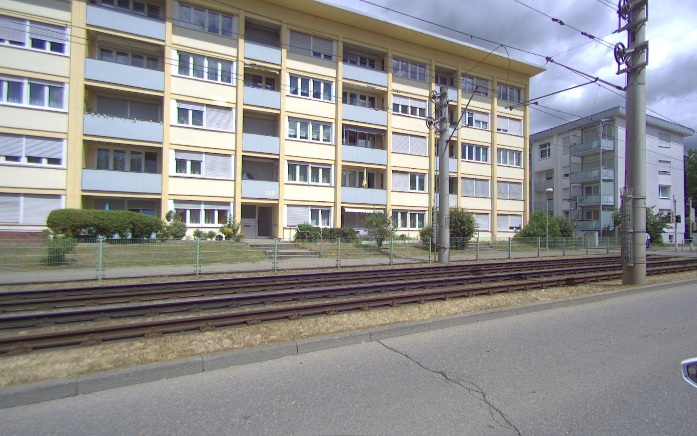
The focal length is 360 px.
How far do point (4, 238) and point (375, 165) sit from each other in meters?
20.3

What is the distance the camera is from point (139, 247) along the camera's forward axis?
48.2ft

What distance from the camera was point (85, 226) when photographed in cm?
1624

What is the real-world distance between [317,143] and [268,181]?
13.2 ft

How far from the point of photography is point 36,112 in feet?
55.3

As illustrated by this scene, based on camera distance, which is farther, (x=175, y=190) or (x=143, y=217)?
(x=175, y=190)

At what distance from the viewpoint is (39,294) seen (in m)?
8.16

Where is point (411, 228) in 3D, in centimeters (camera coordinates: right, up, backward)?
(435, -55, -2579)

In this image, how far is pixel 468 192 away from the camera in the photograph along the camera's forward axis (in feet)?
92.9

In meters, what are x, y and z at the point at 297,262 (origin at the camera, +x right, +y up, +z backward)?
(-1.99, -1.51, -13.35)

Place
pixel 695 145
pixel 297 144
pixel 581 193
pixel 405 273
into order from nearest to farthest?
pixel 405 273, pixel 297 144, pixel 581 193, pixel 695 145

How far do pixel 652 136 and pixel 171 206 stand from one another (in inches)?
1929

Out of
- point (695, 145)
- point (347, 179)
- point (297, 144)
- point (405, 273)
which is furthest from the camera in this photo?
point (695, 145)

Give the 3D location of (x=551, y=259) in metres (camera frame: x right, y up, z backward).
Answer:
(10.36, -1.93, -18.48)

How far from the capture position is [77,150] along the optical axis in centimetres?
1731

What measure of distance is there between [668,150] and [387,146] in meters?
37.5

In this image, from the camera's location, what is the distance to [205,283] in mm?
9937

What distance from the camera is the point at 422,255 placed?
53.0 ft

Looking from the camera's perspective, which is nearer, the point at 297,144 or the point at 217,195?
the point at 217,195

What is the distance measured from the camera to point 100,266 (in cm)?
997

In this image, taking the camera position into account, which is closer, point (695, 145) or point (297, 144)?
point (297, 144)

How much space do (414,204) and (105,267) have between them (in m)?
19.3

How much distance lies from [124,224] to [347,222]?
43.0 feet
